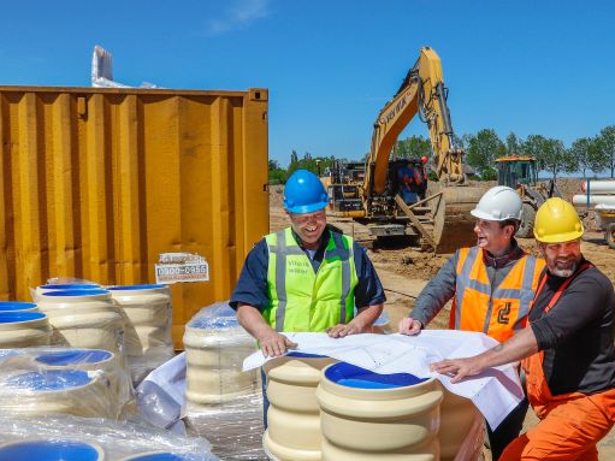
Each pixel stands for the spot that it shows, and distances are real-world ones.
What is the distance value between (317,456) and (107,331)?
1.86 m

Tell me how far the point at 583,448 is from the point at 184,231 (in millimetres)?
3741

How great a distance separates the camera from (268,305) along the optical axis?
358 cm

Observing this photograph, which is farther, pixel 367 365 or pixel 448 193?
pixel 448 193

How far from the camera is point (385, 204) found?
18807 millimetres

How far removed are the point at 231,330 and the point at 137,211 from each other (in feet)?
7.11

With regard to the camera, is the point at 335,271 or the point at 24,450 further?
the point at 335,271

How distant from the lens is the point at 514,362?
273 cm

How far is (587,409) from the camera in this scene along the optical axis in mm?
2846

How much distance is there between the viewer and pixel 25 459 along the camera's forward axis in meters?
2.30

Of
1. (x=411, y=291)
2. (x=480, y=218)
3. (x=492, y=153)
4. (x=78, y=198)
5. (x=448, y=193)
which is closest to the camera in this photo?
(x=480, y=218)

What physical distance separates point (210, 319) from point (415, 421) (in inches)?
84.6

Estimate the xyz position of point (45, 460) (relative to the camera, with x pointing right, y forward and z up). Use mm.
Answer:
(-831, 2309, -737)

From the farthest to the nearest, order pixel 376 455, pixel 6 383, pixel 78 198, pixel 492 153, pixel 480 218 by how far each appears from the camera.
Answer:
pixel 492 153 > pixel 78 198 > pixel 480 218 > pixel 6 383 > pixel 376 455

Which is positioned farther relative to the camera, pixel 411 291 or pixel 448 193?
pixel 448 193

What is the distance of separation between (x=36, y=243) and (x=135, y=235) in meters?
0.75

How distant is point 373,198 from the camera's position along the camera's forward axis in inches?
735

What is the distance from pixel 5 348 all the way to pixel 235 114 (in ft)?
9.33

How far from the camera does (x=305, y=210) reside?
3.47m

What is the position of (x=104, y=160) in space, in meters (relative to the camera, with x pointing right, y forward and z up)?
(-1.57, 5.69, 0.54)

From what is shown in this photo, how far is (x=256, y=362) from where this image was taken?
2.83 metres

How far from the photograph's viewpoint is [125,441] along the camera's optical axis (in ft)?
8.13

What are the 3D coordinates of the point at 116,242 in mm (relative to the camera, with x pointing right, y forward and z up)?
(-1503, 5733, -100)
